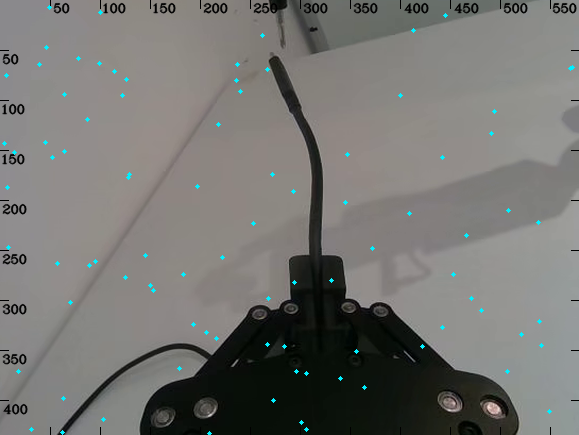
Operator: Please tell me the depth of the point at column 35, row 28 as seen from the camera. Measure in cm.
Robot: About 49.9 centimetres.
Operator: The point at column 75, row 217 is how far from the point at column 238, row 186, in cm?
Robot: About 20.4 centimetres.
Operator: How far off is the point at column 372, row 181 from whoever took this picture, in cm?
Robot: About 43.2 centimetres.
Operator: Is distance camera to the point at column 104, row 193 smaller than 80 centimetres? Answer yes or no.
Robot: Yes.
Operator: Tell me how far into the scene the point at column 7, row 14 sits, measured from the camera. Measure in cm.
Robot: About 47.2 centimetres.
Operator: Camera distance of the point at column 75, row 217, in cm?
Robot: About 52.0 centimetres.
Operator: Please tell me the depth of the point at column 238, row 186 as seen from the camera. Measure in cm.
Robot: About 52.2 centimetres.
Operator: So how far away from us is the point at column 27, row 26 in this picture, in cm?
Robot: About 49.0 centimetres.
